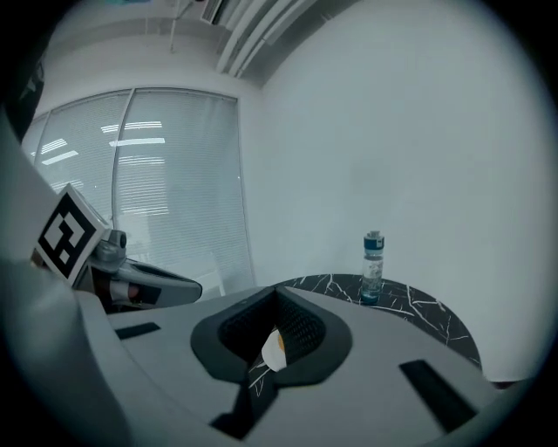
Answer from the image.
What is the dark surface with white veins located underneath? Under the bottle
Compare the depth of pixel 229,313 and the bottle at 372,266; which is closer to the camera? Pixel 229,313
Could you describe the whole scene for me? A grey gripper with black, textured fingers reaches over a dark table with white veins, in a room with plain pale walls. There are large windows with blinds on the left, along with a black-and-white square marker, and pipes run along the ceiling.
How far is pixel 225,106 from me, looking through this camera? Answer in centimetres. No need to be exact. Approx. 106cm
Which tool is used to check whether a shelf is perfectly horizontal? A spirit level
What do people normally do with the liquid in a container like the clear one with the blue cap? Drinking
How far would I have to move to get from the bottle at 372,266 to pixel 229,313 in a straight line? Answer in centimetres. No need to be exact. Approx. 49cm
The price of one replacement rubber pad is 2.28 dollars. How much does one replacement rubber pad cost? One replacement rubber pad costs 2.28 dollars.
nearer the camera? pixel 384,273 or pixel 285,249 Pixel 384,273
